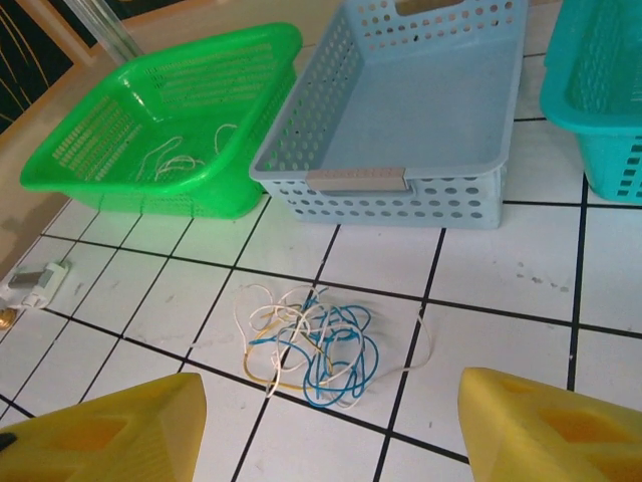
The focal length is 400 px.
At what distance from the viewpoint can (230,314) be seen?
0.374 metres

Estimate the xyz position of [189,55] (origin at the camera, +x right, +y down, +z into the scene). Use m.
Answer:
(-0.184, -0.265, 0.550)

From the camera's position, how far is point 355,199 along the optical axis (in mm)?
331

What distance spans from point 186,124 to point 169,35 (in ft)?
0.717

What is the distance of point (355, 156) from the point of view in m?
0.428

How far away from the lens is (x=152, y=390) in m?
0.081

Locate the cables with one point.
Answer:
(315, 346)

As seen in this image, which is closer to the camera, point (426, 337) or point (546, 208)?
point (426, 337)

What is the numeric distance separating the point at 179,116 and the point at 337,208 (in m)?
0.409

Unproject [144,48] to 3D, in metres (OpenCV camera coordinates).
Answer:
(-0.339, -0.378, 0.757)

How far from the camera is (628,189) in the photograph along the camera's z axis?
0.267m

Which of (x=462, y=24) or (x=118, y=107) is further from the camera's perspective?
(x=118, y=107)

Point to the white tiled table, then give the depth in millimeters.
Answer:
(502, 271), 296 millimeters

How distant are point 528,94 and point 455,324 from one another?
249mm

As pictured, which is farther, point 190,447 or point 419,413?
point 419,413

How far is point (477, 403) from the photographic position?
82 millimetres

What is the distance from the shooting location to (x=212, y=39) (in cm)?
52.2

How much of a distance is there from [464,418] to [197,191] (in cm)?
33.9

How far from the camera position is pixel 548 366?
0.817 feet
